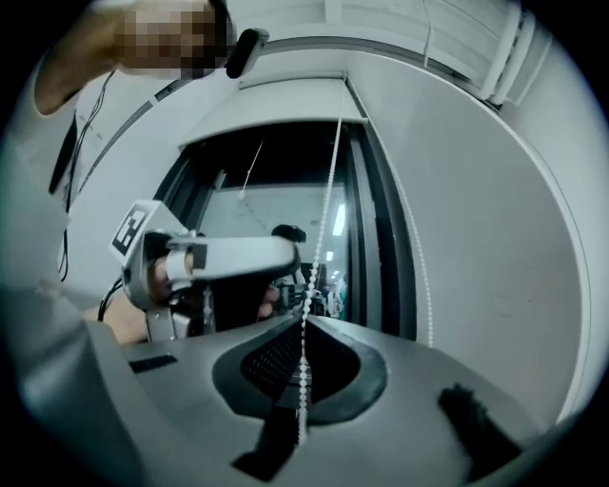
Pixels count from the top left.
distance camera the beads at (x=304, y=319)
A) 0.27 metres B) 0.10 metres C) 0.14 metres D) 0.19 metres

B

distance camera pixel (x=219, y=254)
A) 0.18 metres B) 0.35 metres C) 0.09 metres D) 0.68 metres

C

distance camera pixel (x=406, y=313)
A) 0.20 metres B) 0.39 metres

A

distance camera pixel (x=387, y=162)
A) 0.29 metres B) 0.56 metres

A

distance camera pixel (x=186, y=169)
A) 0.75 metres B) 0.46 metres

B

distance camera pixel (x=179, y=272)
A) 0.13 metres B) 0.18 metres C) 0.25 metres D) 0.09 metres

D

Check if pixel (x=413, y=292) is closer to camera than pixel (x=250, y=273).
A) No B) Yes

A

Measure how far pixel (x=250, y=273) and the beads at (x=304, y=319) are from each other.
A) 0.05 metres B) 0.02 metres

A

